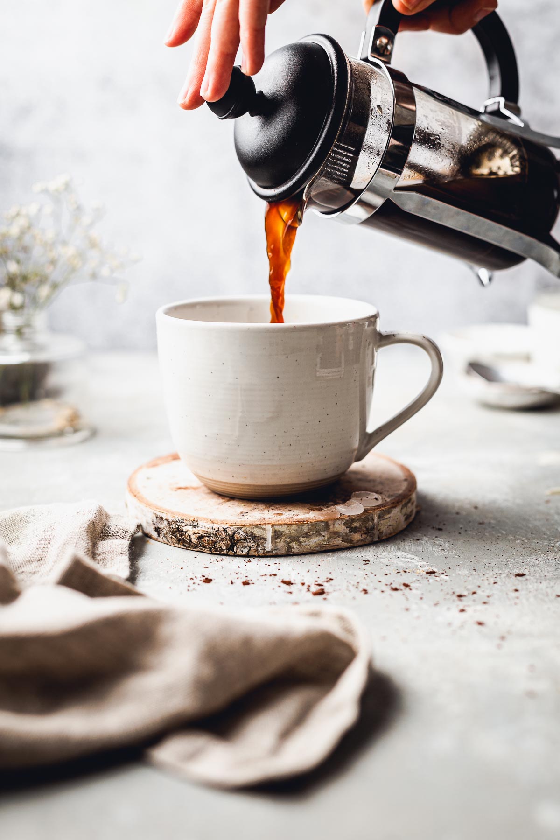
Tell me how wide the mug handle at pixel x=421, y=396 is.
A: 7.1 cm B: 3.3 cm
B
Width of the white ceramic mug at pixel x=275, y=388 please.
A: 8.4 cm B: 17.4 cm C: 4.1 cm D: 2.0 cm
A
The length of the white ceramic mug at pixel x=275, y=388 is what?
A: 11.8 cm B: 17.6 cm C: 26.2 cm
A
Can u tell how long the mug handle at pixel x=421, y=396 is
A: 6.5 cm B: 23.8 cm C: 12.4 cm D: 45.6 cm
A
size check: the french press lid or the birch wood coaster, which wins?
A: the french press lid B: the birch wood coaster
B
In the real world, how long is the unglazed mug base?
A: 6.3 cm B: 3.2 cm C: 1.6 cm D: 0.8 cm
A
